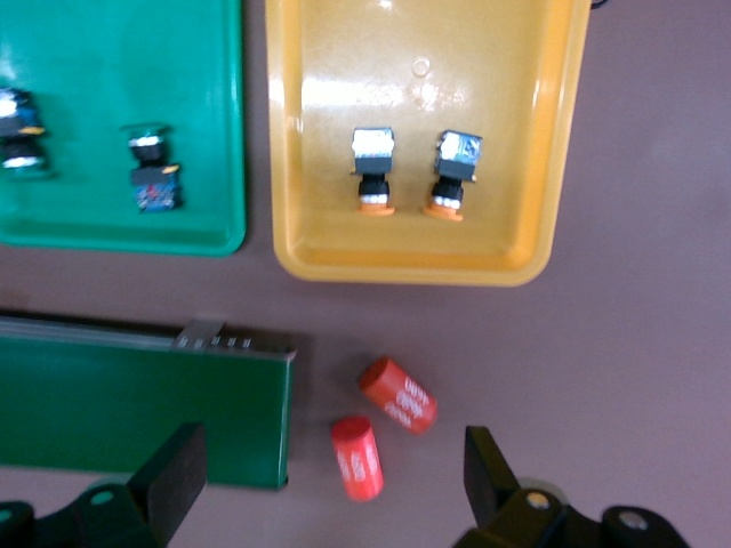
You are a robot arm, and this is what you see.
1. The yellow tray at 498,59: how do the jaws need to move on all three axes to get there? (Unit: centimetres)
13.1 cm right, 22.6 cm up, 25.9 cm forward
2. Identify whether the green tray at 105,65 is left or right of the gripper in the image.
Left
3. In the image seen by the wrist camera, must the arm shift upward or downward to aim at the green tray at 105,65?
Up
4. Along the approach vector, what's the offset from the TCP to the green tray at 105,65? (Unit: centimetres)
Approx. 26.3 cm
